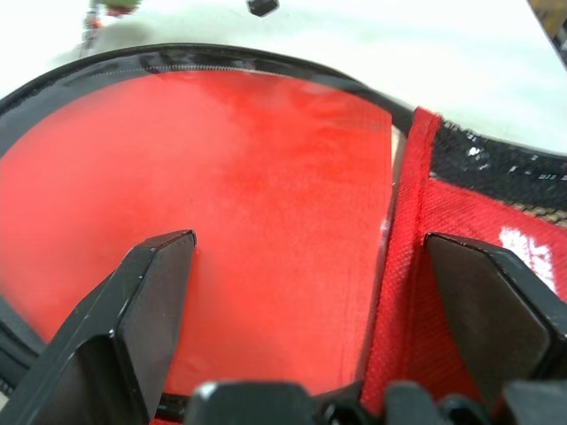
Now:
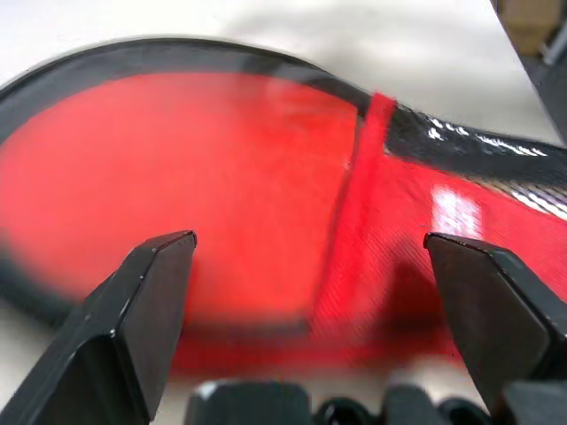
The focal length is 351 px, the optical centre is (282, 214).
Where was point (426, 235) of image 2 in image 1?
on the gripper
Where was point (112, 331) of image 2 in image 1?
on the gripper
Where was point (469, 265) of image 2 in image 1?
on the gripper
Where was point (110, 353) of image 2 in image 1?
on the gripper
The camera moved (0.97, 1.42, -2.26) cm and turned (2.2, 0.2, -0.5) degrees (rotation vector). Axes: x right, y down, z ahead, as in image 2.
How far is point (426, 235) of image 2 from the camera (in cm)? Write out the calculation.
Match in image 1: it moves with the camera, so can't triangulate
Depth ≈ 10.7 cm
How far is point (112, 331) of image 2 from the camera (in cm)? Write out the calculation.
Match in image 1: it moves with the camera, so can't triangulate
Depth ≈ 5.7 cm
